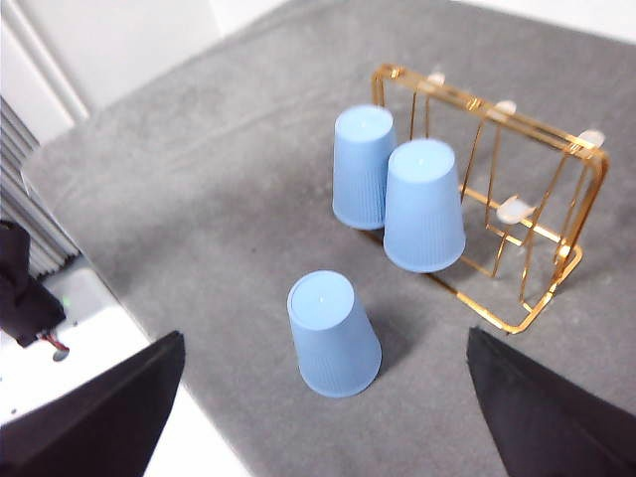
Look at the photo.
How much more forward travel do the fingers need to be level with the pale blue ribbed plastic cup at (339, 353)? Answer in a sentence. The forward distance from the fingertips along the approach axis to the pale blue ribbed plastic cup at (339, 353) is 203 millimetres.
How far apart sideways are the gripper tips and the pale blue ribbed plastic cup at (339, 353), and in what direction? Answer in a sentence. Laterally, the pale blue ribbed plastic cup at (339, 353) lies away from the gripper tips by 10 millimetres right.
